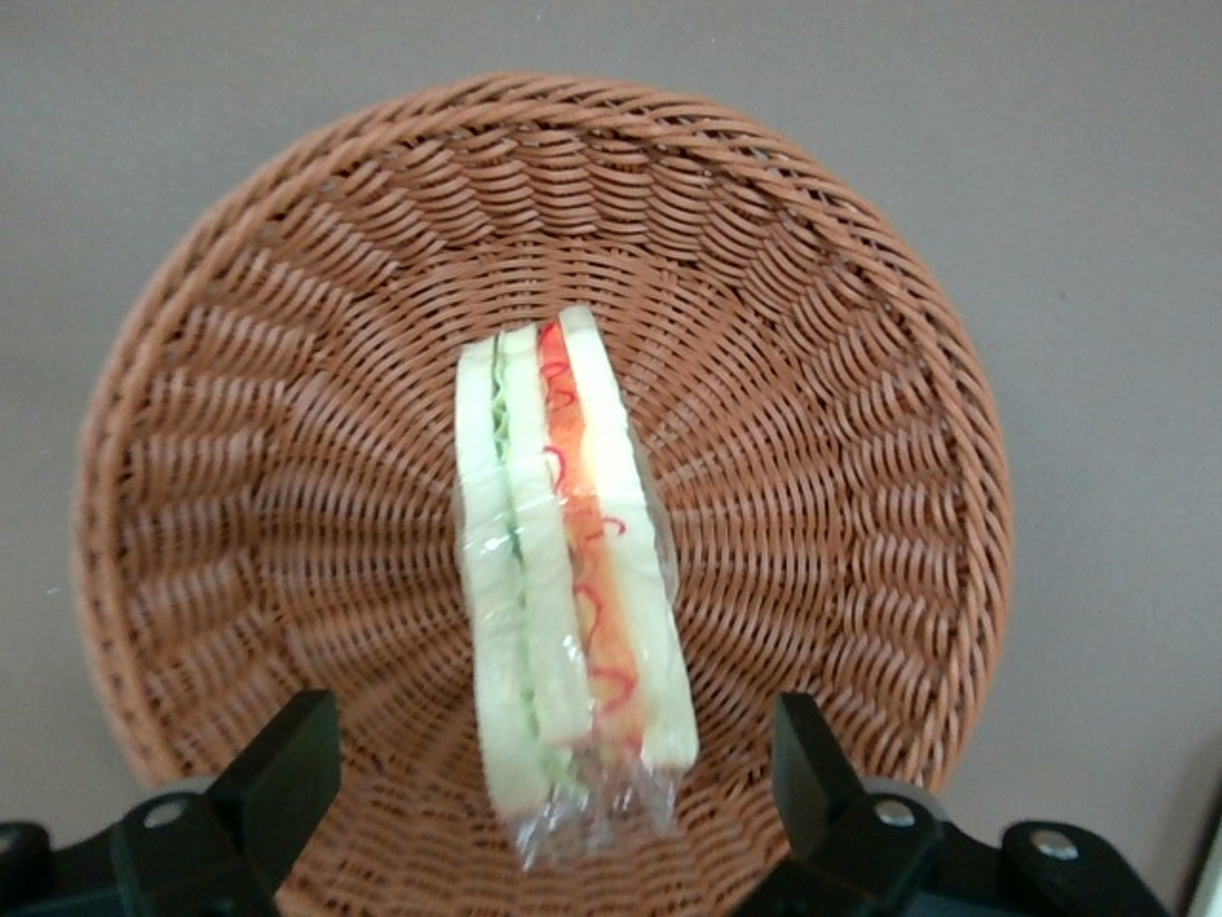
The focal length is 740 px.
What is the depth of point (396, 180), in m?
0.23
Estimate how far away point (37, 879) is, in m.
0.10
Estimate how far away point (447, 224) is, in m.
0.25
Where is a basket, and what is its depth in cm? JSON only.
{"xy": [264, 526], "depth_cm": 27.1}
